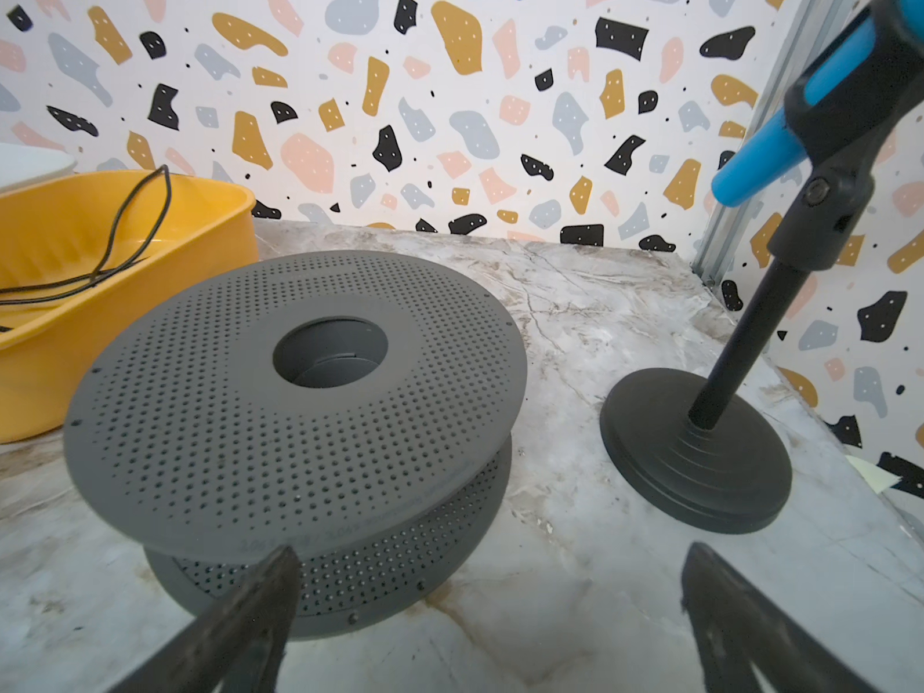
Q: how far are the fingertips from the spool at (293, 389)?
12.1 centimetres
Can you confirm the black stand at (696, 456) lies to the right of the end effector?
Yes
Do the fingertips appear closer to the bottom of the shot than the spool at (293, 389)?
Yes
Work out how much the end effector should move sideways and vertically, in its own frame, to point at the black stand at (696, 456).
12.5 centimetres to the right / 7.5 centimetres down
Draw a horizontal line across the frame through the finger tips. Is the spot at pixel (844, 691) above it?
No
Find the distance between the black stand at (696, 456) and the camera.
23.3 centimetres
